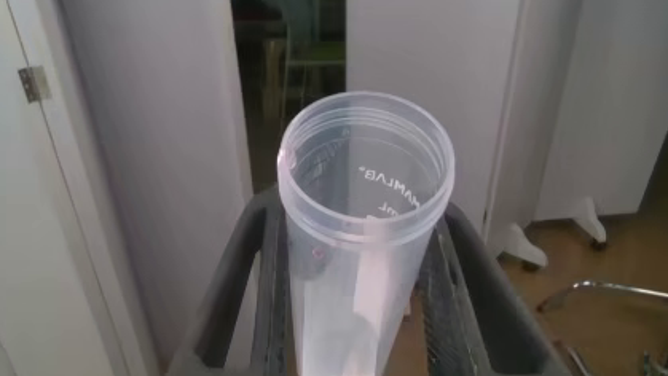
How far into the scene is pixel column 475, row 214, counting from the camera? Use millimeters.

I'd estimate 1435 millimeters.

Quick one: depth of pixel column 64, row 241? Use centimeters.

That's 75.7 centimeters.

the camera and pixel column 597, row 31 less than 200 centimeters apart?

Yes

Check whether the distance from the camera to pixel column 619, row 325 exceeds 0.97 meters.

Yes

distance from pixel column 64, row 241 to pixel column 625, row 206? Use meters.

Estimated: 1.765 meters.

